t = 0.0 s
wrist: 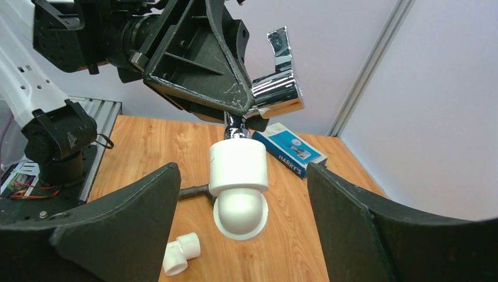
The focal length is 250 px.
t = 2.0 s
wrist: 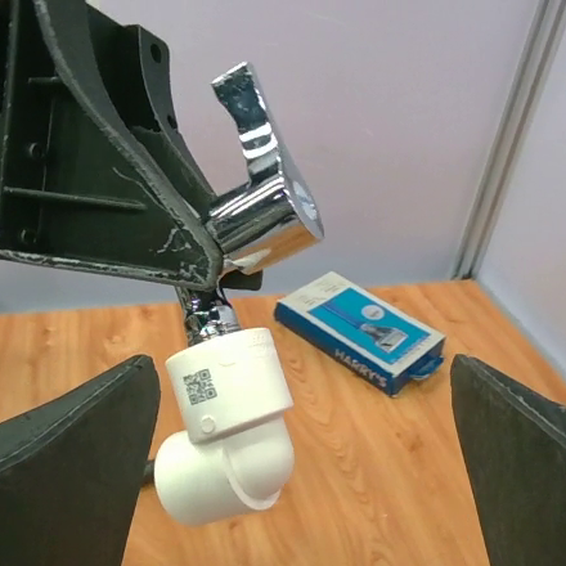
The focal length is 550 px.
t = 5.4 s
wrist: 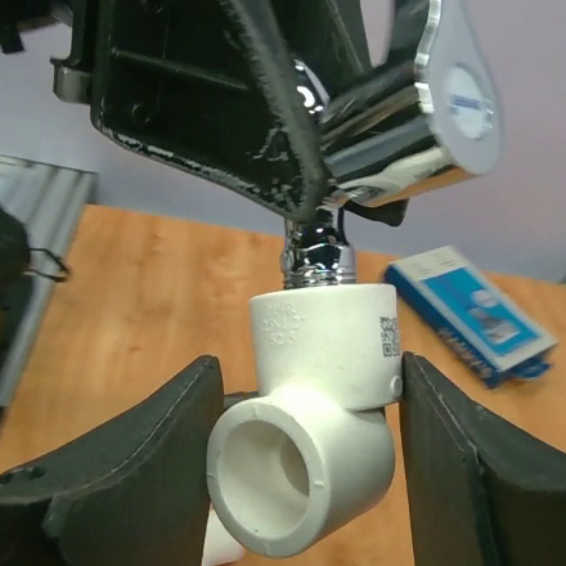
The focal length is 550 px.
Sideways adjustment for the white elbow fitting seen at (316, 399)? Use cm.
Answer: right: 0.8 cm
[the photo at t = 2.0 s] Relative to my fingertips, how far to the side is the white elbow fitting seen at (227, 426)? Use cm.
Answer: left: 2.0 cm
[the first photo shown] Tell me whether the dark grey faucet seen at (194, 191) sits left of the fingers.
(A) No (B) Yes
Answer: B
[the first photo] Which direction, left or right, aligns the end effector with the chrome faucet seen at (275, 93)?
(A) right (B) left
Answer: A
